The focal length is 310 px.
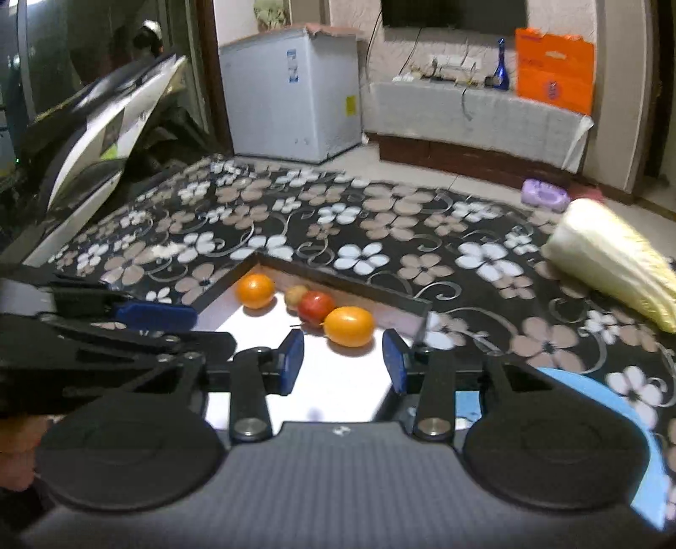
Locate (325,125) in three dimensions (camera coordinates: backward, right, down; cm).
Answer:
(-179.8, -10.6, -82.2)

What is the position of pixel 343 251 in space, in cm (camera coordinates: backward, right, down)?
(-35.6, 0.0, -0.9)

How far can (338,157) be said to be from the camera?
1.994 meters

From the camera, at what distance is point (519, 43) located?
1.052 m

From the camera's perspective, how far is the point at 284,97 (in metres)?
1.694

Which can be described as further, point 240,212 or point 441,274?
point 240,212

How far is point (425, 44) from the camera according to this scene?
1.626m

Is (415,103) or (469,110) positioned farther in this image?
(415,103)

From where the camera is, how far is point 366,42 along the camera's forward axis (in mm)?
1794

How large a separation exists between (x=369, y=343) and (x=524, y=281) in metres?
0.181

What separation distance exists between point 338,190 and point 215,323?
30.3cm

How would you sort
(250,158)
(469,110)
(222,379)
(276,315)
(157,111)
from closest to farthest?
(222,379) < (276,315) < (157,111) < (469,110) < (250,158)

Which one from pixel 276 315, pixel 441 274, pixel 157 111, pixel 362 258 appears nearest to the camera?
pixel 276 315

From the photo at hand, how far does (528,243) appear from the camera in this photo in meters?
0.345

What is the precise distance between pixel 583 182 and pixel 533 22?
40.72 inches

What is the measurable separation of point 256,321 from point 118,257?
11.34 inches

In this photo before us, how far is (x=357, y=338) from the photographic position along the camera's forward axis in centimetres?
22.8

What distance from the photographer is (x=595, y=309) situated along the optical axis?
24.5 centimetres

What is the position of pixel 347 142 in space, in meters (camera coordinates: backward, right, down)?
(-2.059, 0.031, -0.802)

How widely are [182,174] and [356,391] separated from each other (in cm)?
64.8

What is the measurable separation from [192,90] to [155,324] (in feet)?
7.893

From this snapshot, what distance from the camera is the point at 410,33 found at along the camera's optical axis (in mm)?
1625

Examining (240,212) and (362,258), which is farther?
(240,212)
